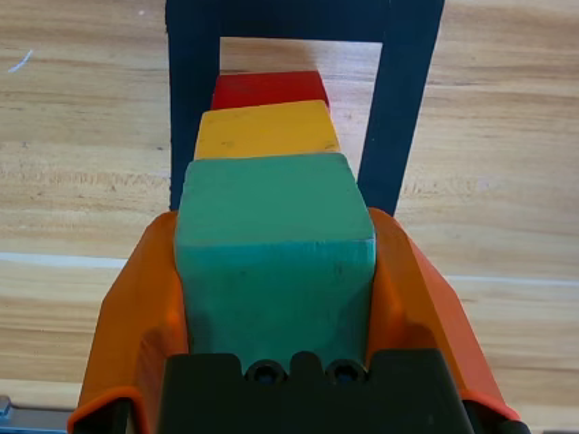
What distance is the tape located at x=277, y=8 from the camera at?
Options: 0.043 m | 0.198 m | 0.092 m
0.198 m
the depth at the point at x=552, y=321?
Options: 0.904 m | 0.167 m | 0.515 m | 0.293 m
0.293 m
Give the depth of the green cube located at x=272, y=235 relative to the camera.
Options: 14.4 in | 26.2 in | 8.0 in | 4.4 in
4.4 in
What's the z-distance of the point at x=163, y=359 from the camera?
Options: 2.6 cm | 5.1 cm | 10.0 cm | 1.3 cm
10.0 cm
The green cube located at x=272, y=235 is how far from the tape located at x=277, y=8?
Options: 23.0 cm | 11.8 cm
11.8 cm
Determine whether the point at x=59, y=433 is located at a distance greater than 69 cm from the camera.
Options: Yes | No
No
